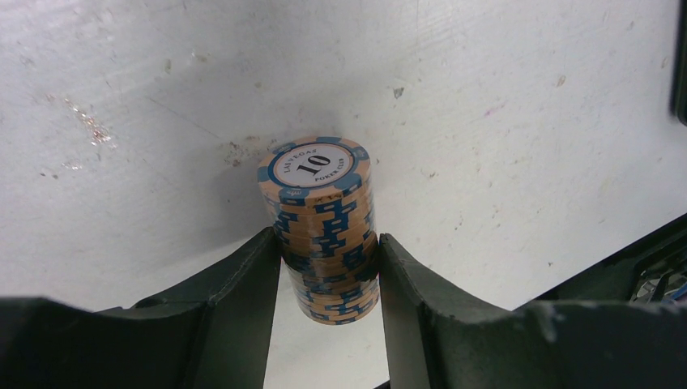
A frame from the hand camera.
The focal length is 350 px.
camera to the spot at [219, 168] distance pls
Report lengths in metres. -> 0.13 m.
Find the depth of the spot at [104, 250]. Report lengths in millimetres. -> 134 mm.
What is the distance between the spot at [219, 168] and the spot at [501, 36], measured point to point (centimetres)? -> 13 cm.
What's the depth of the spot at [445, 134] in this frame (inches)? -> 7 in.
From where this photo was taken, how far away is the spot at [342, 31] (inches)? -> 5 in.
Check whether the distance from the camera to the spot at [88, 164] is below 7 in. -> Yes.
